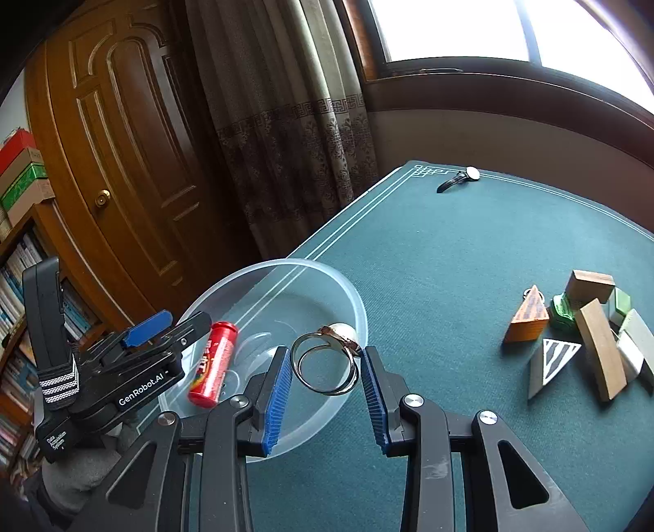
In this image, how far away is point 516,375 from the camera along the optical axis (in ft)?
0.513

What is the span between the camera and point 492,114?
437 mm

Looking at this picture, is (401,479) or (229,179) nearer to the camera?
(401,479)

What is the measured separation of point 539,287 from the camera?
0.203 meters

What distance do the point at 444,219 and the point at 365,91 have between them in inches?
24.76

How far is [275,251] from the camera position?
1154mm

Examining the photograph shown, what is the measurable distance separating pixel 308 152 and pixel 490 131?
0.579 meters

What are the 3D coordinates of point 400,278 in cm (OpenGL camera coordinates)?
(8.0, 0.9, -27.3)

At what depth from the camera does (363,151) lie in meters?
0.762

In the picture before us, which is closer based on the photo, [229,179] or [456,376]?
[456,376]

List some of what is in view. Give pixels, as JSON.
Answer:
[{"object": "ring", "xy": [325, 358]}]

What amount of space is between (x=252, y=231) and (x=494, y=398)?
1094 millimetres

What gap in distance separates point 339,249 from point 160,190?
3.101 ft

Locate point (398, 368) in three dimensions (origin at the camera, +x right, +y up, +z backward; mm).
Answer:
(58, -68, -198)

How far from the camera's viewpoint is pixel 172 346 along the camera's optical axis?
14.2cm

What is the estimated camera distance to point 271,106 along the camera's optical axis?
2.269ft

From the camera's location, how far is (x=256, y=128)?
74.6 centimetres

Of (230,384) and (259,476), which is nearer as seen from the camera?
(259,476)
